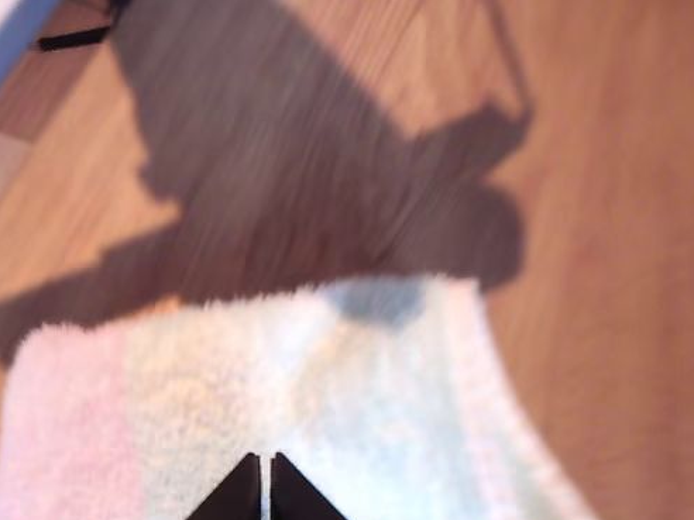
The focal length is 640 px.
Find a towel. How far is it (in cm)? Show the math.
Position in the image: (358, 378)
Endpoints: (1, 433), (543, 444)
Apparent size = sqrt((543 - 1)**2 + (444 - 433)**2) = 542 px
Physical size ~ 15.0 cm
Depth = focal length * physical size / apparent size = 640 * 15.0 / 542 = 17.7 cm
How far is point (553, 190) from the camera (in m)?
0.220
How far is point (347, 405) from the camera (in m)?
0.182
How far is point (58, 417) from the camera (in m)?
0.173
